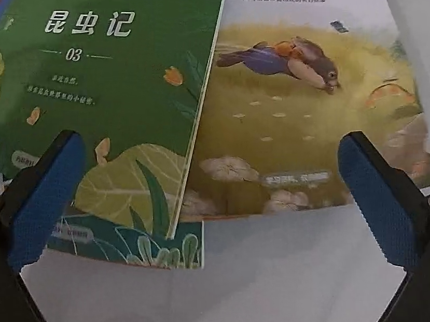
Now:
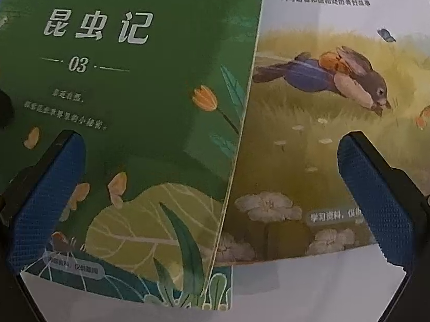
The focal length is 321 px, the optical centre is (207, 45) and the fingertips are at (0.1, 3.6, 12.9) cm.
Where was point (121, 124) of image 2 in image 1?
[107, 100]
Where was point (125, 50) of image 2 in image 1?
[112, 42]
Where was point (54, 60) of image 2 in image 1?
[53, 52]
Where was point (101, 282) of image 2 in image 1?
[90, 245]
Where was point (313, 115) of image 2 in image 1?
[268, 94]
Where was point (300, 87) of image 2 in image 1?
[257, 70]
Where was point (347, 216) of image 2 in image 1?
[301, 180]
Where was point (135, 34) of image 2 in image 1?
[120, 29]
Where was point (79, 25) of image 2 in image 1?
[75, 23]
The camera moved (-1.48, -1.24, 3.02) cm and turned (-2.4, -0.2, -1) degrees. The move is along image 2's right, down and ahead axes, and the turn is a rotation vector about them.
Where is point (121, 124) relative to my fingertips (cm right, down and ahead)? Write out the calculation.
Same point in image 1: (107, 100)
Lens distortion: small
Without the rotation = (107, 100) rotated by (2.4, 0.2, 1) degrees = (108, 84)
Disparity in y = 84 − 124 = -40 px
Pixels from centre = 84 − 45 = 39 px
Depth = (focal length × move down − pixels from centre × move ahead) / disparity = (321 × (-1.24) − 39 × 3.02) / (-40) = (-398.04 − 117.78) / (-40) = -515.82 / (-40) = 12.9 cm
Right of the camera ≈ -3.6 cm
Down from the camera ≈ 3.4 cm
From the fingertips = (right, down, depth) − fingertips = (-3.6, 3.4, 12.9) − (0.1, 3.6, 12.9) = (-3.7, -0.2, 0.0) cm
If I closed now, would that point be between the fingertips? maybe
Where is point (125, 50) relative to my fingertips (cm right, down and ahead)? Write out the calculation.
Same point in image 1: (112, 42)
Lens distortion: small
Without the rotation = (112, 42) rotated by (2.4, 0.2, 1) degrees = (113, 27)
Disparity in y = 27 − 50 = -23 px
Pixels from centre = 27 − 45 = -18 px
Depth = (focal length × move down − pixels from centre × move ahead) / disparity = (321 × (-1.24) − (-18) × 3.02) / (-23) = (-398.04 − (-54.36)) / (-23) = -343.68 / (-23) = 14.9 cm
Right of the camera ≈ -4.0 cm
Down from the camera ≈ 0.2 cm
From the fingertips = (right, down, depth) − fingertips = (-4.0, 0.2, 14.9) − (0.1, 3.6, 12.9) = (-4.1, -3.4, 2.0) cm
If I closed now, would that point be between the fingertips? no
